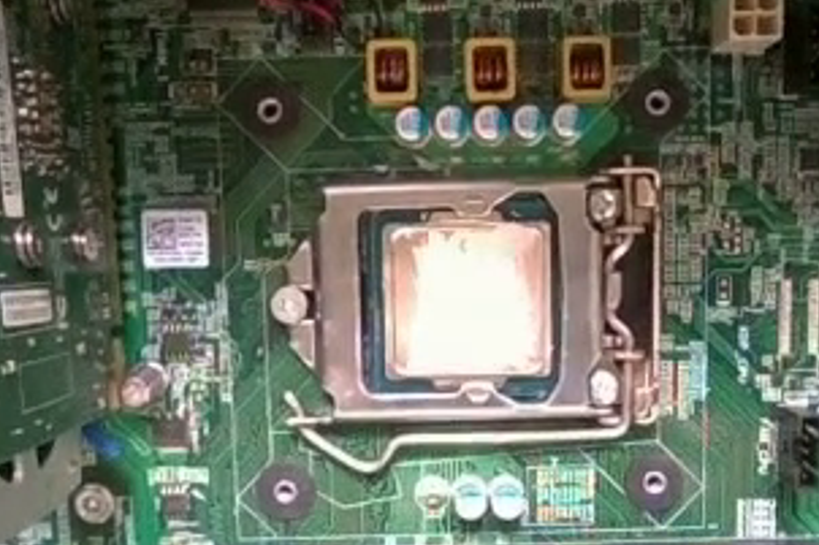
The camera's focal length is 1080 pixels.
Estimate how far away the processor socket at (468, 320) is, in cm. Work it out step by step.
Real size ≈ 7.3 cm
Edge pixels: (289, 331), (658, 310)
Size in the image = sqrt((658 - 289)^2 + (331 - 310)^2) = 370 px
Depth = focal length * real size / size in the image = 1080 * 7.3 / 370 = 21.3 cm
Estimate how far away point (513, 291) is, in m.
0.21
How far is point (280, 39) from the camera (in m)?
0.21
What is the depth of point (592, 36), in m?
0.21
